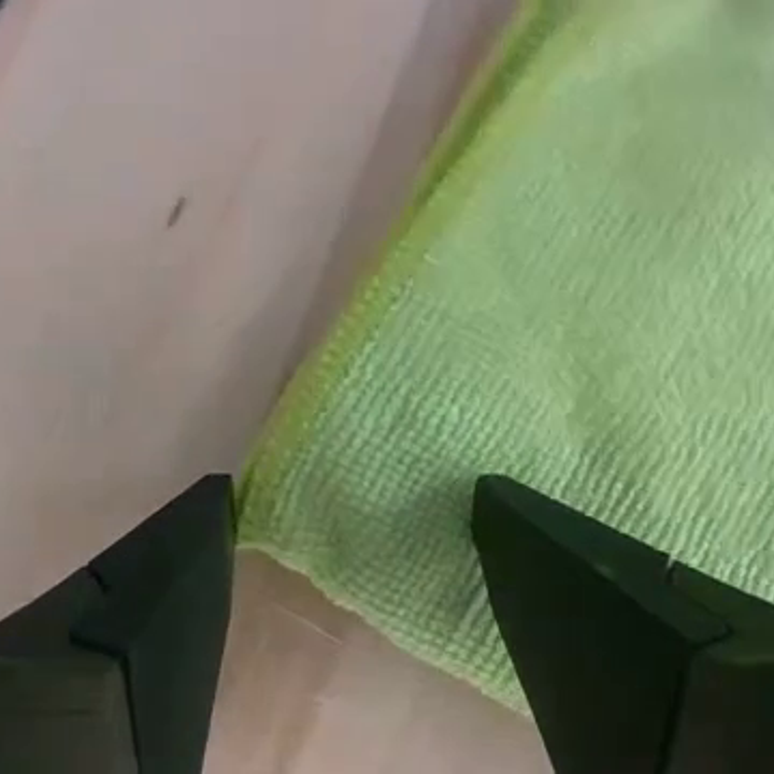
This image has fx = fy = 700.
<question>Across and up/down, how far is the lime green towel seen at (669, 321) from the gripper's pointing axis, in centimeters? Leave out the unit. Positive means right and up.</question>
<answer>[5.1, 2.4]</answer>
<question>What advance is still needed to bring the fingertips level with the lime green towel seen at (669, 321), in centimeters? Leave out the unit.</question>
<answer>1.9</answer>
